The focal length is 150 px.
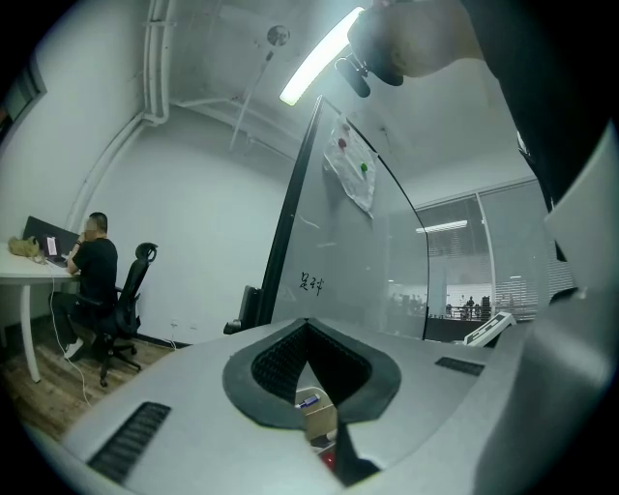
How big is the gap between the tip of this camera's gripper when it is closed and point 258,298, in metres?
0.090

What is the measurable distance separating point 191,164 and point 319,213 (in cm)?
239.9

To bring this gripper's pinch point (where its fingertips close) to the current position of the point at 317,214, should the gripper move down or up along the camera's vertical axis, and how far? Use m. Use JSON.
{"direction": "up", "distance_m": 0.113}

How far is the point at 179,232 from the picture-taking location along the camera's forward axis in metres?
1.485

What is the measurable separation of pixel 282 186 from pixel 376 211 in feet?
7.837

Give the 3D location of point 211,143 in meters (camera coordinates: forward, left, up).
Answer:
(1.753, 1.495, 1.635)

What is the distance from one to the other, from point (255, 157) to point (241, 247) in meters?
1.579

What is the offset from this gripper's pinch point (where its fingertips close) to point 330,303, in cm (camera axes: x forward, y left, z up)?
(14.1, -3.4, -4.7)

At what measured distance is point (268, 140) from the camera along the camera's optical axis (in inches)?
84.88

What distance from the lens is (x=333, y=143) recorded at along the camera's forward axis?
313mm

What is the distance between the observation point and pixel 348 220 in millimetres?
308

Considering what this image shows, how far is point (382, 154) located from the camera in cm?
221.1

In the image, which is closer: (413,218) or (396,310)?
(396,310)

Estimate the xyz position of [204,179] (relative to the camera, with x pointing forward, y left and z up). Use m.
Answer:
(1.703, 1.444, 0.968)

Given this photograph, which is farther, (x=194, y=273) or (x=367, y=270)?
(x=194, y=273)

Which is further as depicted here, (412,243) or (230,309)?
(230,309)

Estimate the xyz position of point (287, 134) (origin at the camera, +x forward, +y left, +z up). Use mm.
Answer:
(2085, 322, 1902)

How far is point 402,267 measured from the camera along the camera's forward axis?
19.96 inches

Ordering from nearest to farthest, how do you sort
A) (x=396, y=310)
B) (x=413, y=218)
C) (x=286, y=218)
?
1. (x=286, y=218)
2. (x=396, y=310)
3. (x=413, y=218)

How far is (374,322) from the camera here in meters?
0.343

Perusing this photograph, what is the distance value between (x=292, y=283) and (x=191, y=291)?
78.38 inches

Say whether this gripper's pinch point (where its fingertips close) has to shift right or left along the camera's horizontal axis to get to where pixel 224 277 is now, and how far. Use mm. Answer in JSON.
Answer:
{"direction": "left", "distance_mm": 1107}

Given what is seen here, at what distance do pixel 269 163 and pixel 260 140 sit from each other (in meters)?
0.436

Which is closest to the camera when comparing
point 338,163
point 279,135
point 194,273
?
point 338,163

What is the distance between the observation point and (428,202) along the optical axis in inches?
64.92

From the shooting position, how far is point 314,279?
235 mm

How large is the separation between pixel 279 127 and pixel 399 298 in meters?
2.737
